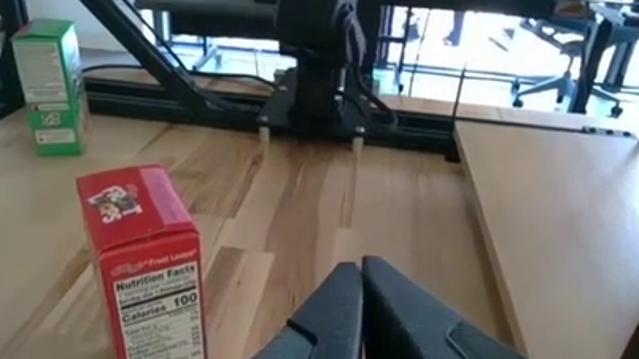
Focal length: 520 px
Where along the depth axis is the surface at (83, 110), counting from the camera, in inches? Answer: I'd say 21.3 in.
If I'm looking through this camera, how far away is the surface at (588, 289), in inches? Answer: Somewhere near 12.8 in.
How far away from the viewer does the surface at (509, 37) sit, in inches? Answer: I'd estimate 135.0 in.
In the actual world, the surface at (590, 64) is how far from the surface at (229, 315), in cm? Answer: About 254.1 cm, straight-line.
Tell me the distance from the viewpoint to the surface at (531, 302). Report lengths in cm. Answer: I'd estimate 31.0 cm.
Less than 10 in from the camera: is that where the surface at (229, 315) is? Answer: no
